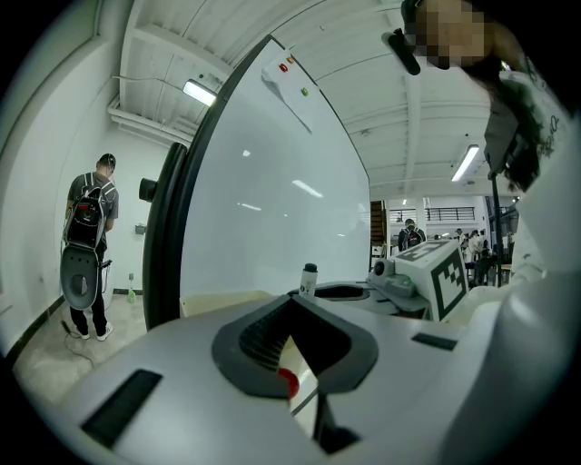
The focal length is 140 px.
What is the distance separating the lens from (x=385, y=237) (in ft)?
11.549

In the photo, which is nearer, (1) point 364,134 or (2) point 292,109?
(2) point 292,109

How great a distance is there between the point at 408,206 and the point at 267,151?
4787 millimetres

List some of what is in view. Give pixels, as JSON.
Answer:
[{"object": "red cap", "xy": [292, 383]}, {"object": "backpack", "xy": [90, 236]}]

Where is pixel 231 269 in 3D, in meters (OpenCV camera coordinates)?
(-0.084, 0.056, 0.185)

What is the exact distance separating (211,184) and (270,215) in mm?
112

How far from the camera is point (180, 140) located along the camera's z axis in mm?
1441

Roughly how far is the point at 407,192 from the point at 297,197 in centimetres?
416.0

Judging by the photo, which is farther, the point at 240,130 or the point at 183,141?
the point at 183,141

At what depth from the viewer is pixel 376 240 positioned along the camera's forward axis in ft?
11.945

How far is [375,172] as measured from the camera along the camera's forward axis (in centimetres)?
252.5

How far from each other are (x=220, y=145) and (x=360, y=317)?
0.793 ft

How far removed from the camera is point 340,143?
0.538 meters

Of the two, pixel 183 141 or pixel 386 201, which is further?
pixel 386 201

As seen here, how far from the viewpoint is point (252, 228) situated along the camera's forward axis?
21.4 cm

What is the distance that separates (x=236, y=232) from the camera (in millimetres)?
192

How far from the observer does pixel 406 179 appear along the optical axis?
8.098 ft

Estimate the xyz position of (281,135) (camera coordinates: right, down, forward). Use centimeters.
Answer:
(-1.9, -20.6, 26.1)
